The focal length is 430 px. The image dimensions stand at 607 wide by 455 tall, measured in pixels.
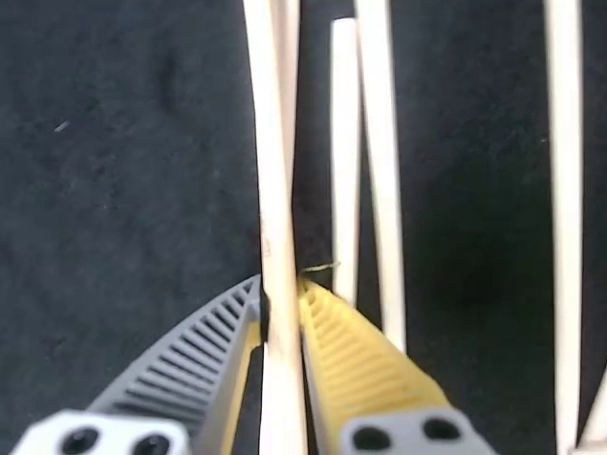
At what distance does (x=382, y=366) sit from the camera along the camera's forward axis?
3.69 inches

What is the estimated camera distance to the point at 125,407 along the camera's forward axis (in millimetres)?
82

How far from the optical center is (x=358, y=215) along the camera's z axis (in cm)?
11.9

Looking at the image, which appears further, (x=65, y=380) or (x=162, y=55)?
(x=65, y=380)

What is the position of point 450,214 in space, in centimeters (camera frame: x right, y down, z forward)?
(3.9, -0.3, 11.6)

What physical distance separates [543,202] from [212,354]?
91mm

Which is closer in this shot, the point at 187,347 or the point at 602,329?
the point at 187,347

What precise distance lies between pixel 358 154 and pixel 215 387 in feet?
0.21

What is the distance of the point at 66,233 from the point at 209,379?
0.07m

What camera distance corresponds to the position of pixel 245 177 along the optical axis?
0.387 feet

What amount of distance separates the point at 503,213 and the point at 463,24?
1.90 inches

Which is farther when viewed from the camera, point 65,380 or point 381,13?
point 65,380

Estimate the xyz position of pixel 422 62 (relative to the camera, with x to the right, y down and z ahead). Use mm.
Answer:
(28, -39, 104)

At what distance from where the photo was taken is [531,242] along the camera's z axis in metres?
0.12

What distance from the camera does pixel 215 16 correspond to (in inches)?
4.10

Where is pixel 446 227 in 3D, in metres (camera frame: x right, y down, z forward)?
(0.038, 0.000, 0.117)

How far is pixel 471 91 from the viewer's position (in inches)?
4.14

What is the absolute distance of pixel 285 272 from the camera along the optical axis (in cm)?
12.2

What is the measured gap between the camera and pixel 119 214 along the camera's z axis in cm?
12.2

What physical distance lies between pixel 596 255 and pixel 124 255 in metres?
0.13
